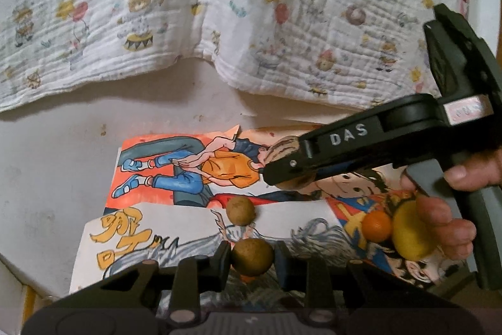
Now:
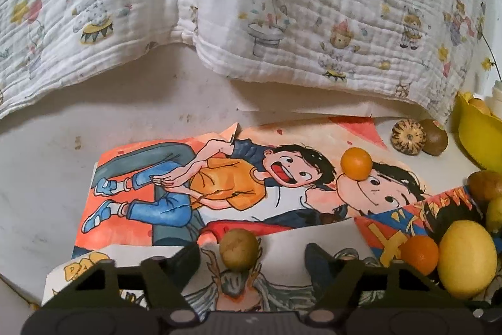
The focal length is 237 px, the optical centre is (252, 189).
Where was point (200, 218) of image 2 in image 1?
[209, 190]
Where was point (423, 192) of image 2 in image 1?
[387, 187]
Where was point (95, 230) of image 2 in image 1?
[125, 195]
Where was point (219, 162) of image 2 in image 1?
[224, 154]
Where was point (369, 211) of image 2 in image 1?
[338, 196]
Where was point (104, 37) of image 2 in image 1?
[144, 47]
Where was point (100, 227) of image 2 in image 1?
[130, 193]
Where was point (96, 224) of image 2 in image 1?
[126, 191]
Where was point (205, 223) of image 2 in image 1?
[213, 194]
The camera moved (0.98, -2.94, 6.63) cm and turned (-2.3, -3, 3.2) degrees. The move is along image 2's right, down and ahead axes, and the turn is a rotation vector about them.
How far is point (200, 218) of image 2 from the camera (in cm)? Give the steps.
In image 1: (209, 190)
Lens distortion: small
Corrected for the turn = (209, 190) rotated by (2.3, 3, -3.2) degrees = (222, 183)
Disparity in y = 183 - 218 = -35 px
Pixels from centre = 183 - 189 = -6 px
Depth = (focal length · move down - pixels from centre · move ahead) / disparity = (237 · (-2.94) - (-6) · 6.63) / (-35) = (-696.78 - (-39.78)) / (-35) = -657 / (-35) = 18.8 cm
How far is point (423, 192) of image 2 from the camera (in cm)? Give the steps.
In image 1: (387, 187)
Lens distortion: too large to triangulate
Depth ≈ 22.2 cm
